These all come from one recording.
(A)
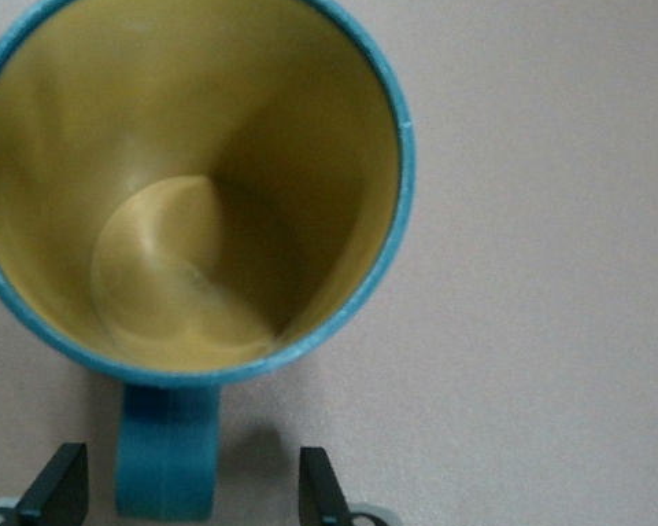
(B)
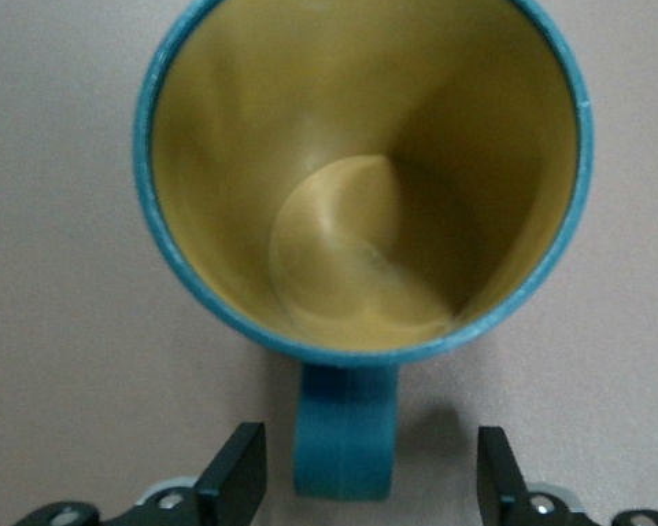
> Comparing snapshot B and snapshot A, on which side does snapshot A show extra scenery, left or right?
right
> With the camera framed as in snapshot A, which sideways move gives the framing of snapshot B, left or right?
left
